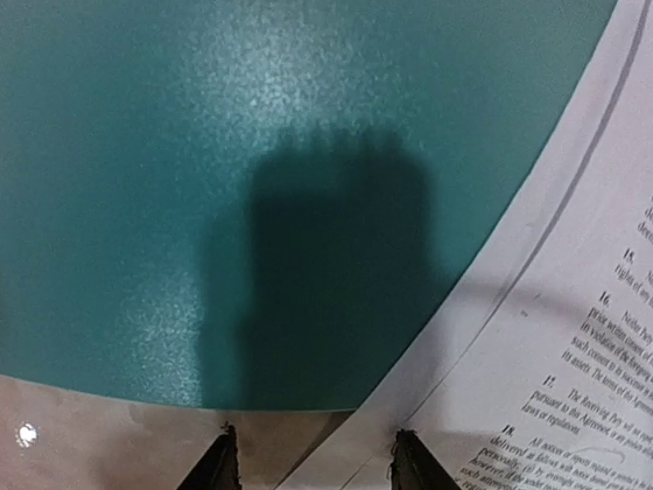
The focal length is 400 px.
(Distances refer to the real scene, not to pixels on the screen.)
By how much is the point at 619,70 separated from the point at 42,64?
14.6cm

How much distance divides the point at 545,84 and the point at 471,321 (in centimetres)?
5.9

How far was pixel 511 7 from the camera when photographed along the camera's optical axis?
0.074m

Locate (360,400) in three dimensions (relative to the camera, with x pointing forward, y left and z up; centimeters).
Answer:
(9.3, -0.9, -3.8)

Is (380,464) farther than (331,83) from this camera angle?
Yes

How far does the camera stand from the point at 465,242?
85 mm

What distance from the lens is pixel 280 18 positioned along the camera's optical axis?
7.5 centimetres

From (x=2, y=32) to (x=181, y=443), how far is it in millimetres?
126

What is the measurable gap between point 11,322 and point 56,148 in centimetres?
5.4

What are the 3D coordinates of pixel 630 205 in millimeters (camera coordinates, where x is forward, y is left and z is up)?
(84, -80, 10)

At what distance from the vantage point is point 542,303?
88 mm

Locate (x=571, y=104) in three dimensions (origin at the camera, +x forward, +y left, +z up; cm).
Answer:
(7.9, -5.9, 3.3)

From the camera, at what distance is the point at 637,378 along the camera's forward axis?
0.310 feet

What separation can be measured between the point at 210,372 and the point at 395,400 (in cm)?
4.6

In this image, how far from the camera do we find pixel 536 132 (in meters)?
0.080

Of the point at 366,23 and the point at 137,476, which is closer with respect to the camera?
the point at 366,23

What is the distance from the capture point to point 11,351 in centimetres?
9.0

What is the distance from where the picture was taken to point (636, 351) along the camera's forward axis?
3.64 inches

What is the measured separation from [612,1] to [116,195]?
0.136 meters

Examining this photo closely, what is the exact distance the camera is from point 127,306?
0.287 ft
